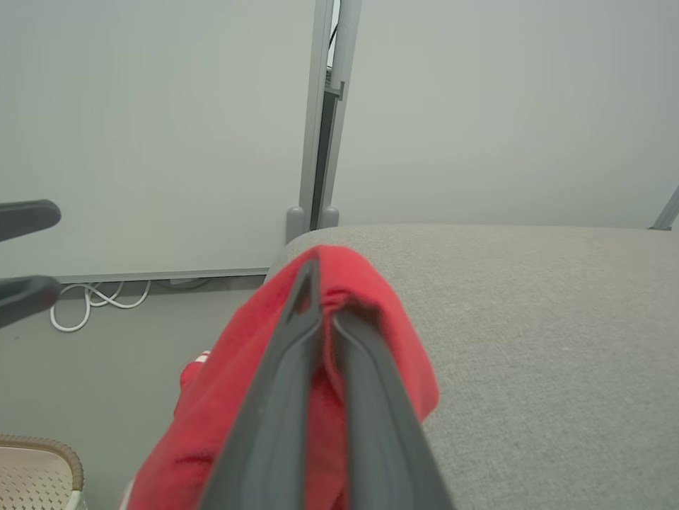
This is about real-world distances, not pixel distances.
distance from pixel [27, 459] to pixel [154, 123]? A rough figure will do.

21 in

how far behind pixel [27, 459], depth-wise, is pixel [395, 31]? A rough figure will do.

10 in

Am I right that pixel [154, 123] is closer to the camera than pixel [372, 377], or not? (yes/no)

No

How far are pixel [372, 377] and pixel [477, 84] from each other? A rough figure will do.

31 in

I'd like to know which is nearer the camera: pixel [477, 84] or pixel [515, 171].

Pixel [477, 84]

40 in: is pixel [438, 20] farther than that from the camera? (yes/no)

No

